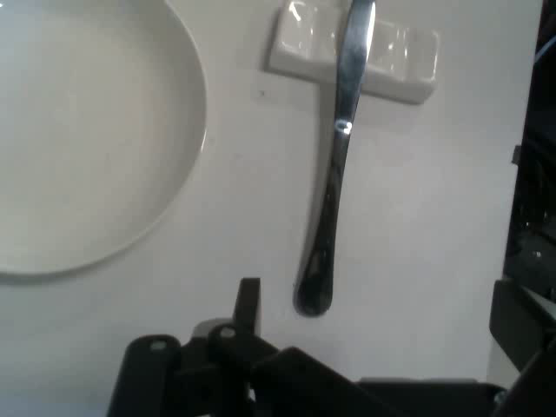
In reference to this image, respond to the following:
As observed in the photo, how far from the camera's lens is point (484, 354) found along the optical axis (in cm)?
30.5

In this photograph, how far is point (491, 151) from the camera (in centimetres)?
32.4

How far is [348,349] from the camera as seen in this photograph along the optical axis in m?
0.297

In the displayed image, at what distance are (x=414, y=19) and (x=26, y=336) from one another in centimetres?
29.4

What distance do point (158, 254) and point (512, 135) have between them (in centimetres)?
22.5

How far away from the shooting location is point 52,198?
0.932 feet

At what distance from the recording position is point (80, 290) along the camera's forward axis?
28.5 centimetres

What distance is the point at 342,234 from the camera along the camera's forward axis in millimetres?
305

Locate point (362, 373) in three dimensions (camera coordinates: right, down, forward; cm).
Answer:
(4.7, 9.3, 29.7)

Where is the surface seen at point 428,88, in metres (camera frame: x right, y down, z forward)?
(0.087, -0.070, 0.308)

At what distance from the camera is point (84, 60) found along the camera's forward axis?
0.300 meters

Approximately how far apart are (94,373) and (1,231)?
88 millimetres

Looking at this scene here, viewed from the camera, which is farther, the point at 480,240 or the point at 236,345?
the point at 480,240

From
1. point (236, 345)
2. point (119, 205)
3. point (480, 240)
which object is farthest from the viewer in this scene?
point (480, 240)

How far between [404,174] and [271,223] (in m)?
0.086

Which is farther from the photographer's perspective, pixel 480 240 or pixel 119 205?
pixel 480 240

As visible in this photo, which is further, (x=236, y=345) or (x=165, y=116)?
(x=165, y=116)

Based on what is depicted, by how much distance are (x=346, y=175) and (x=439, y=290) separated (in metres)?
0.086

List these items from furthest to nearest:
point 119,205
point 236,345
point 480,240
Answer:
point 480,240, point 119,205, point 236,345

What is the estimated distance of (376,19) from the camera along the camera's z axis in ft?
1.019

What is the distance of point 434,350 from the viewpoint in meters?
0.303

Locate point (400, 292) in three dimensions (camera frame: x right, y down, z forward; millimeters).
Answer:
(70, 49, 305)
